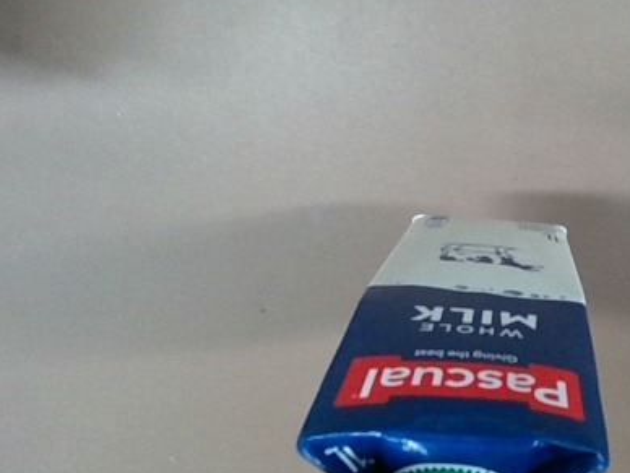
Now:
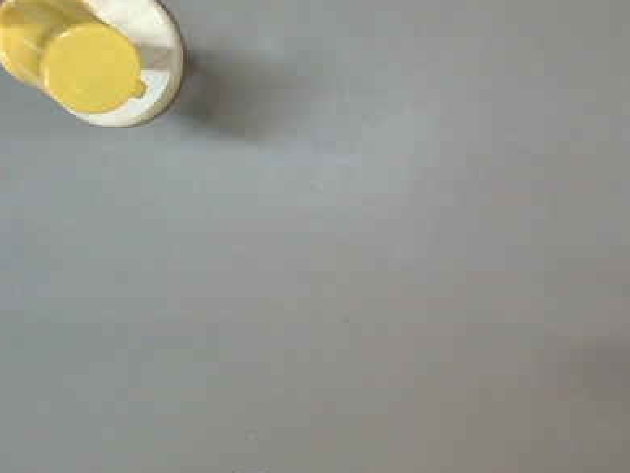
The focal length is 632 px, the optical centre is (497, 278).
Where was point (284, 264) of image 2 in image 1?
[167, 244]
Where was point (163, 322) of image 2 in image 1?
[27, 332]
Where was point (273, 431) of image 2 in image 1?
[196, 450]
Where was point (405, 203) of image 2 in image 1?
[314, 147]
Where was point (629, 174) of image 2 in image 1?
[627, 74]
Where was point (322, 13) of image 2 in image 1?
out of view
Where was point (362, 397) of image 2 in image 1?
[299, 402]
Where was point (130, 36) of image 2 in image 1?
out of view
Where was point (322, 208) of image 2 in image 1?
[201, 164]
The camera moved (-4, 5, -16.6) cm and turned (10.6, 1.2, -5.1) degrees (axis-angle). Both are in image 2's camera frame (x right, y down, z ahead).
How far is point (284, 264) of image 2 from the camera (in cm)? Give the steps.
Match in image 1: (167, 244)
Lens distortion: small
Without the rotation = (167, 244) rotated by (-10.6, -1.2, 5.1) degrees = (148, 331)
Shift in x = 148 - 284 = -136 px
Pixels from centre = 148 - 497 = -349 px
Depth = (focal length · move right - pixels from centre · move ahead) / shift = (632 · (-4) - (-349) · (-16.6)) / (-136) = (-2528 - 5793.4) / (-136) = -8321.4 / (-136) = 61.2 cm
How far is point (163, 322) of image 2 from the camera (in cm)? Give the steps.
Match in image 1: (27, 332)
Lens distortion: small
Without the rotation = (27, 332) rotated by (-10.6, -1.2, 5.1) degrees = (-16, 410)
Shift in x = -16 - 163 = -179 px
Pixels from centre = -16 - 497 = -513 px
Depth = (focal length · move right - pixels from centre · move ahead) / shift = (632 · (-4) - (-513) · (-16.6)) / (-179) = (-2528 - 8515.8) / (-179) = -11043.8 / (-179) = 61.7 cm
